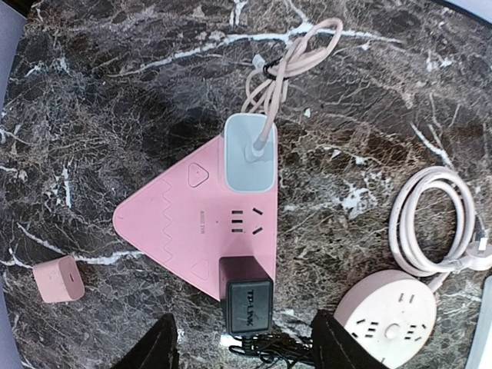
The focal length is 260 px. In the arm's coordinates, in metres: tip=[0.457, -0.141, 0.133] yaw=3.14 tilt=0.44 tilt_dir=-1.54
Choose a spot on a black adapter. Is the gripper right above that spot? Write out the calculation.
Black adapter: pixel (247, 286)
Spot straight below the gripper: (246, 290)
Error right in the picture ≈ 0.000 m
Error up in the picture ≈ 0.002 m
Picture right, in the arm's axes = (cos(yaw), sin(yaw)) = (cos(3.14), sin(3.14)) = (-1.000, 0.002)
Picture up, in the arm's axes = (-sin(yaw), cos(yaw)) = (-0.002, -1.000)
Move = error right × picture right + error up × picture up = 0.000 × (-1.000, 0.002) + 0.002 × (-0.002, -1.000) = (0.000, -0.002) m
Target = tip + move = (0.457, -0.141) + (0.000, -0.002) = (0.457, -0.143) m
Length of the move = √(0.000² + (-0.002)²) = 0.002 m
Lined up (within 0.02 m)? 0.002 < 0.02, so yes
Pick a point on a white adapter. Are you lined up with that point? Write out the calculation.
White adapter: pixel (388, 311)
Spot straight below the gripper: (246, 290)
Error right in the picture ≈ 0.118 m
Error up in the picture ≈ -0.053 m
Picture right, in the arm's axes = (cos(yaw), sin(yaw)) = (cos(3.14), sin(3.14)) = (-1.000, 0.002)
Picture up, in the arm's axes = (-sin(yaw), cos(yaw)) = (-0.002, -1.000)
Move = error right × picture right + error up × picture up = 0.118 × (-1.000, 0.002) + (-0.053) × (-0.002, -1.000) = (-0.118, 0.053) m
Target = tip + move = (0.457, -0.141) + (-0.118, 0.053) = (0.339, -0.088) m
Length of the move = √((-0.118)² + 0.053²) = 0.129 m
Lined up (within 0.02 m)? 0.129 ≥ 0.02, so no
